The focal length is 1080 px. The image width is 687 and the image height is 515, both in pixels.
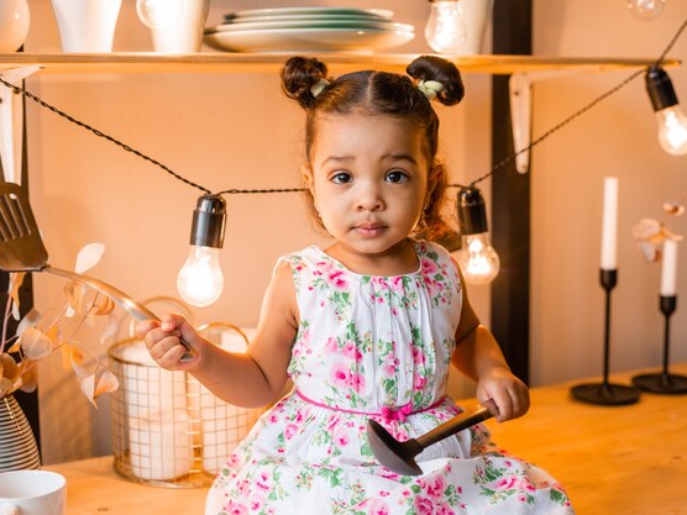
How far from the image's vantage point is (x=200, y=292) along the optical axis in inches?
50.3

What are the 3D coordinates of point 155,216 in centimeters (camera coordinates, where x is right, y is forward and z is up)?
(-26, 151, 6)

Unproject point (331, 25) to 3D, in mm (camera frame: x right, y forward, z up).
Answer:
(-14, 1268, 272)

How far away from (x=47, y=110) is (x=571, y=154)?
884mm

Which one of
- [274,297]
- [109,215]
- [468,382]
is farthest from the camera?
[468,382]

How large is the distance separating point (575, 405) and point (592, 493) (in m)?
0.37

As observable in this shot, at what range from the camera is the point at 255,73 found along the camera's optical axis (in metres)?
1.54

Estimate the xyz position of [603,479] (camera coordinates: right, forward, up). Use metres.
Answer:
(0.34, 1.40, -0.29)

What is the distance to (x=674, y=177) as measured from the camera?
197 cm

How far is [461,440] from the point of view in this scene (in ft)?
3.97

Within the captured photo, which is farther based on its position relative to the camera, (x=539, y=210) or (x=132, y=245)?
(x=539, y=210)

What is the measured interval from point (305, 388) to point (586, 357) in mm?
837

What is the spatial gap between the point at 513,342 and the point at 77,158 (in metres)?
0.77

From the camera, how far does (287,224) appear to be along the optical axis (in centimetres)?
161

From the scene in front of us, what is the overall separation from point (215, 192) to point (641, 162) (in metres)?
0.82

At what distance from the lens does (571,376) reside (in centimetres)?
192

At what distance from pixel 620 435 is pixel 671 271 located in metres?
0.36

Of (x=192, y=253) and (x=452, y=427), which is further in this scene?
(x=192, y=253)

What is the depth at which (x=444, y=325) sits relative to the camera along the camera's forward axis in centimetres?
125

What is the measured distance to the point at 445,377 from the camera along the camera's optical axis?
1257mm

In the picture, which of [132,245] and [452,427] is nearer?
[452,427]

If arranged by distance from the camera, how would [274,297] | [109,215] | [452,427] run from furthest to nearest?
[109,215] > [274,297] > [452,427]

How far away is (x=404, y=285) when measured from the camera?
1236mm
